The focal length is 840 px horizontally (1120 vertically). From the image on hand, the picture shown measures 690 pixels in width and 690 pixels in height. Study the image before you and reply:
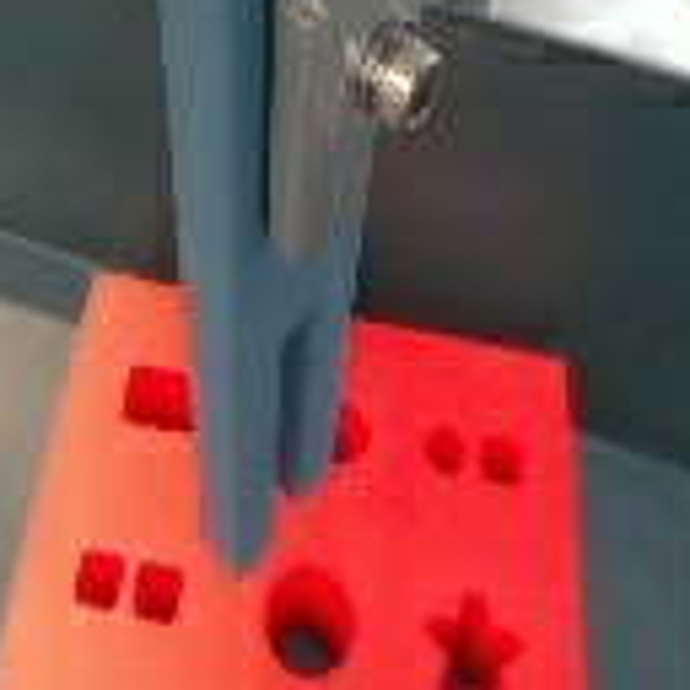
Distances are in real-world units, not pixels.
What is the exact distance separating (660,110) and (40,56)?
28.7 centimetres

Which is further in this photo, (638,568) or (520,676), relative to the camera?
(638,568)

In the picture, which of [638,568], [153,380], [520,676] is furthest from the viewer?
[638,568]

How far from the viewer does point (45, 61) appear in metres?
0.409

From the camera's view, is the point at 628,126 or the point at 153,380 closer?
the point at 628,126

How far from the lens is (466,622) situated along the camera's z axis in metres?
0.365

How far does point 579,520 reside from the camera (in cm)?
43.8

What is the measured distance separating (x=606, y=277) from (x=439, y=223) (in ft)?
0.256

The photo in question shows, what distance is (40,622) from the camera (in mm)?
327

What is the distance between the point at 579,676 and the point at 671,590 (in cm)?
10.2

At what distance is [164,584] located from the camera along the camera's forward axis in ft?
1.153

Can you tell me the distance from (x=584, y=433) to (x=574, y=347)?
1.72 inches

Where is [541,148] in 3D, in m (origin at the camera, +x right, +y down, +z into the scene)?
(0.084, -0.064, 0.379)

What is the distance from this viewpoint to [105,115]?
421 millimetres

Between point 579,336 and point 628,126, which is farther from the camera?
point 579,336

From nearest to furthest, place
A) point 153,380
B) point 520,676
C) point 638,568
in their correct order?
point 520,676 → point 153,380 → point 638,568

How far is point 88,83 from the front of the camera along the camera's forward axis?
41.3 centimetres

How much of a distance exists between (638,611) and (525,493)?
0.277ft

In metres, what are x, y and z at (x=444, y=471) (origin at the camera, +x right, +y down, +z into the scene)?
(0.045, 0.044, 0.403)

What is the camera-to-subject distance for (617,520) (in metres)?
0.441

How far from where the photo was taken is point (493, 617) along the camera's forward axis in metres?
0.355

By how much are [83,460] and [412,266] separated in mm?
177

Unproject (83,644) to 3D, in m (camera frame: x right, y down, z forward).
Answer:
(-0.104, 0.090, 0.326)
